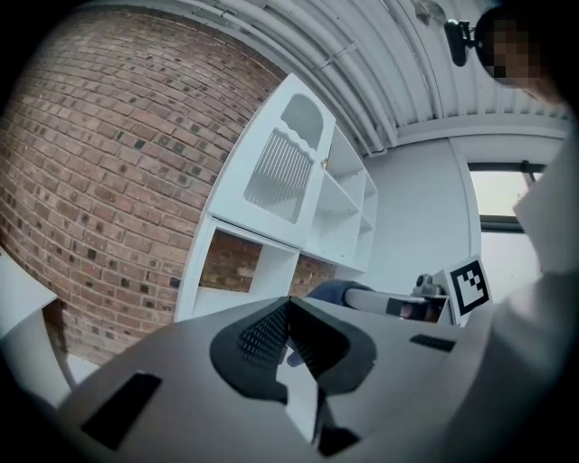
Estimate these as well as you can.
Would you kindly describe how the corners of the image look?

Dark, with heavy vignetting

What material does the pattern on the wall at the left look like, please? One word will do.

Brick

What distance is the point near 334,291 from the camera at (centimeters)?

17.5cm

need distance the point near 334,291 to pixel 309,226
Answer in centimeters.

28.7cm

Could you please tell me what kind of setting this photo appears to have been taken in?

Indoors, in a room

